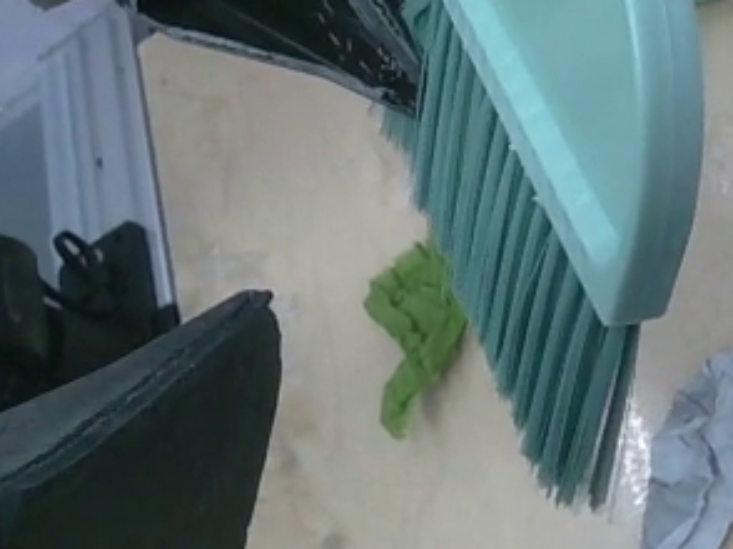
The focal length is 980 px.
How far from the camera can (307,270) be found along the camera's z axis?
57.4cm

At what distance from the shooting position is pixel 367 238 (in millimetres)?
554

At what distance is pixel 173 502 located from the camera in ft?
0.368

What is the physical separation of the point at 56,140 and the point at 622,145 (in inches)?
26.26

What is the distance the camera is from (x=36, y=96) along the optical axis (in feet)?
2.559

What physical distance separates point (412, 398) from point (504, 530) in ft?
0.245

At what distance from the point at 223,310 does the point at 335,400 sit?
1.327 ft

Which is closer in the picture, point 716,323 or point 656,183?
point 656,183

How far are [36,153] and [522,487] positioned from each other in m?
0.471

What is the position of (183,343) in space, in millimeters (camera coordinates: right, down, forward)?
(-21, 8, 123)

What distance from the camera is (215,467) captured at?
0.126 m

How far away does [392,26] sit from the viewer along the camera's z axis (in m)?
0.211

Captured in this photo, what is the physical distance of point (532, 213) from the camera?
0.569 feet

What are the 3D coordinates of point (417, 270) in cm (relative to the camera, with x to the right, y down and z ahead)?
(2.7, -0.2, 50.8)

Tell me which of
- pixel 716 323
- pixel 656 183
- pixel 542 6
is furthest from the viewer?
pixel 716 323

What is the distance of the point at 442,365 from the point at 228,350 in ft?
1.190

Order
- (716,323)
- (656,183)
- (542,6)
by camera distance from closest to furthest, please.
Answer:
1. (656,183)
2. (542,6)
3. (716,323)

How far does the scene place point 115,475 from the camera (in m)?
0.097

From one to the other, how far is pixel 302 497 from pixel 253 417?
1.310 ft

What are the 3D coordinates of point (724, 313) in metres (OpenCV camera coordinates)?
(0.158, 0.018, 0.420)

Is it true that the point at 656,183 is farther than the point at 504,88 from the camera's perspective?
No

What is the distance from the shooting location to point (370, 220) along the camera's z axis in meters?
0.557

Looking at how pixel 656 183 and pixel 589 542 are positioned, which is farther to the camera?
pixel 589 542
